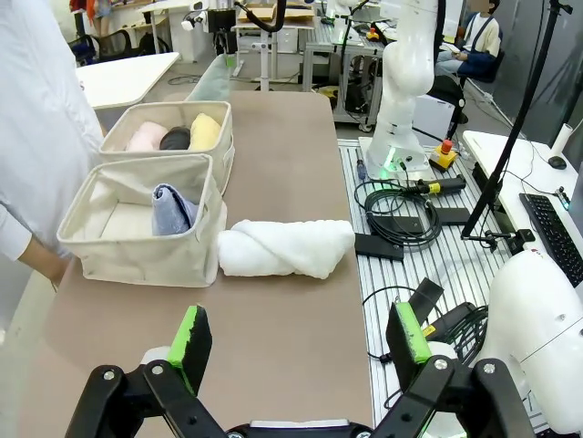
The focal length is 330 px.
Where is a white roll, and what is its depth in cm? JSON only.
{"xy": [563, 137], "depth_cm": 101.9}
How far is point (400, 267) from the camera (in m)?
0.797
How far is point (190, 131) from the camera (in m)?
0.774
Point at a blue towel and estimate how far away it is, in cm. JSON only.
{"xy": [175, 212], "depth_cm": 47.3}
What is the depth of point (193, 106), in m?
0.779
